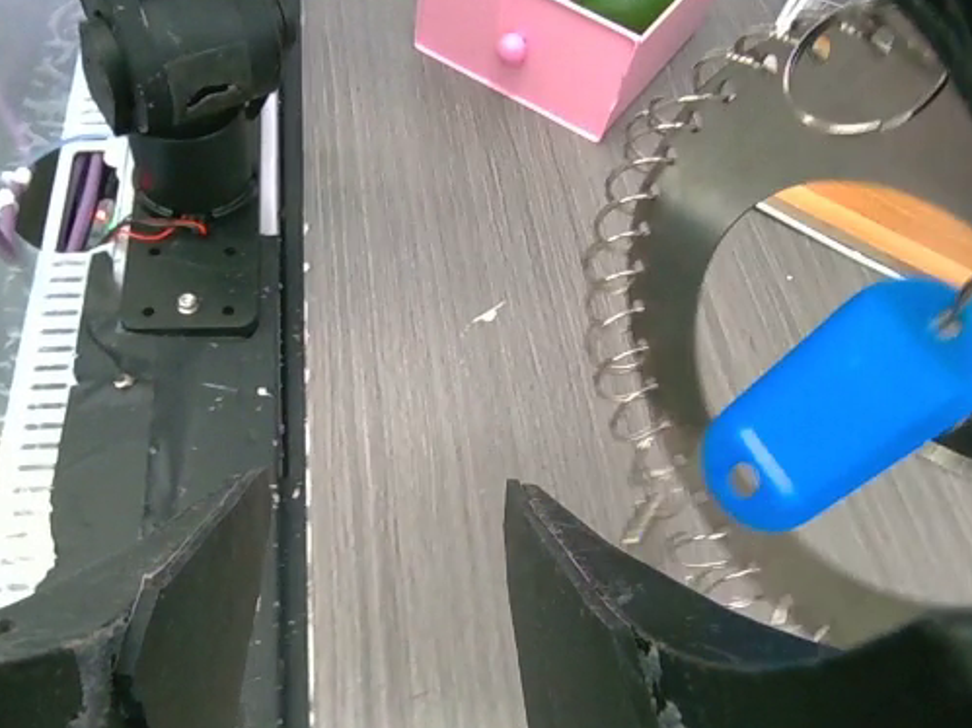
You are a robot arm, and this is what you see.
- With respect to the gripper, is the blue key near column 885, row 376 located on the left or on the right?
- right
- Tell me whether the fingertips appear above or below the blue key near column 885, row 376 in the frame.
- below
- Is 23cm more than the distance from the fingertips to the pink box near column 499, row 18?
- nope
